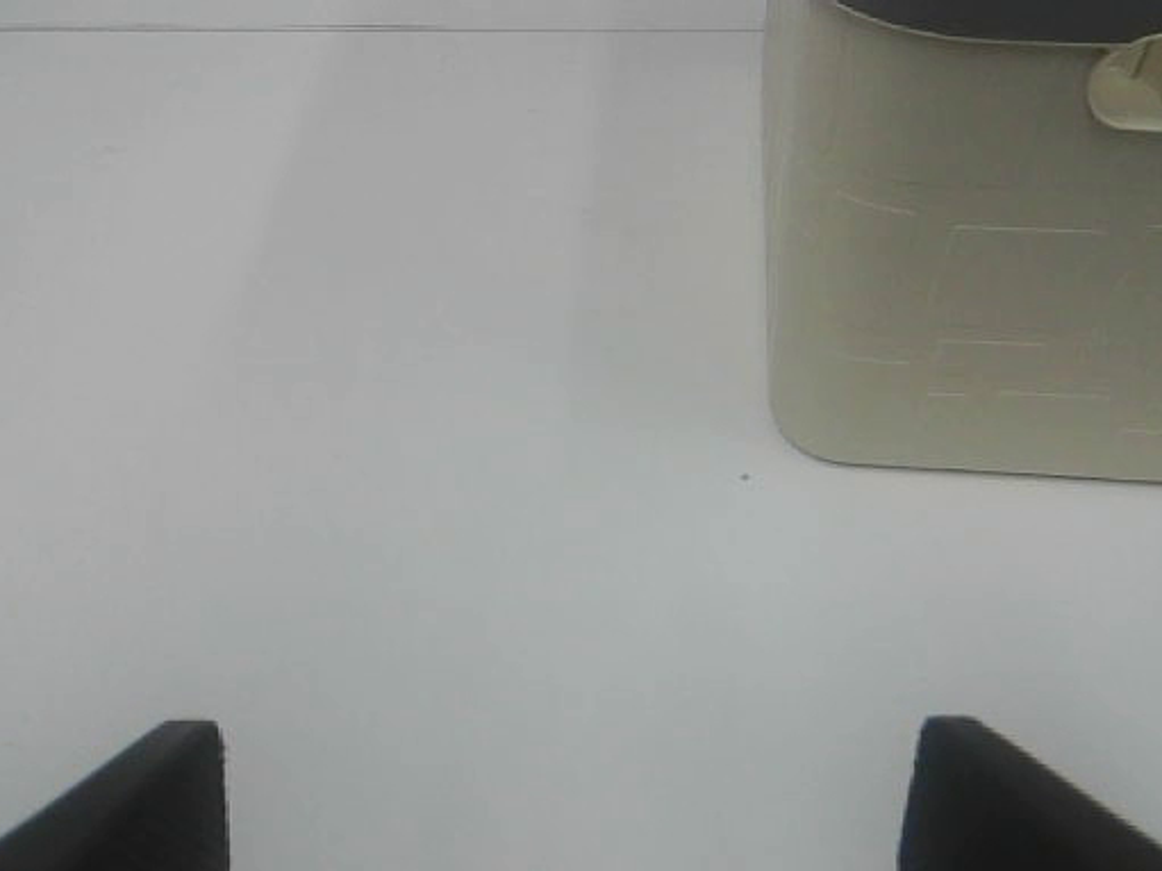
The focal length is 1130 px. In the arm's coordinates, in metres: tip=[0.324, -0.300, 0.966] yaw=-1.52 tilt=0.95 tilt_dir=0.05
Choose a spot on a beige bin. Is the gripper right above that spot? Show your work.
Beige bin: at (1031, 251)
Where the gripper would land: below the picture
Gap right in the picture ~ 0.153 m
Gap up in the picture ~ 0.225 m
Picture right, in the arm's axes = (cos(yaw), sin(yaw)) = (cos(-1.52), sin(-1.52)) = (0.051, -0.999)
Picture up, in the arm's axes = (-sin(yaw), cos(yaw)) = (0.999, 0.051)
Move = gap right * picture right + gap up * picture up = 0.153 * (0.051, -0.999) + 0.225 * (0.999, 0.051) = (0.233, -0.141) m
Goal = tip + move = (0.324, -0.300) + (0.233, -0.141) = (0.557, -0.441) m
Distance to move = sqrt(0.233**2 + (-0.141)**2) = 0.272 m
Lined up (within 0.02 m)? 0.272 >= 0.02, so no
